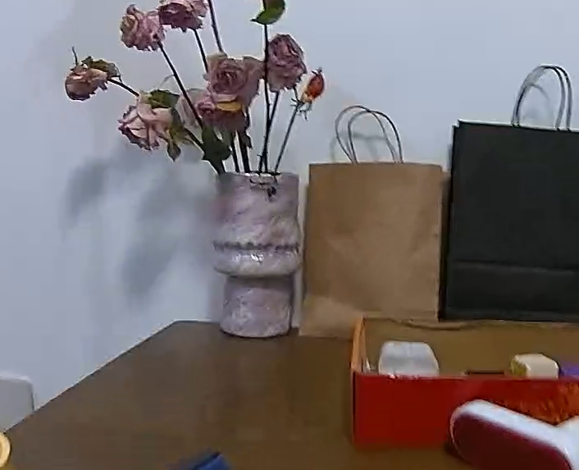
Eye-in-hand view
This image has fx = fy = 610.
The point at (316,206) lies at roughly 93.7 cm from the camera.
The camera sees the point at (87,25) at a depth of 104.1 cm.
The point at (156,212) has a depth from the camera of 103.6 cm.
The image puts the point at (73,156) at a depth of 106.4 cm.
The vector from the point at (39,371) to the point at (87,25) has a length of 65.0 cm.
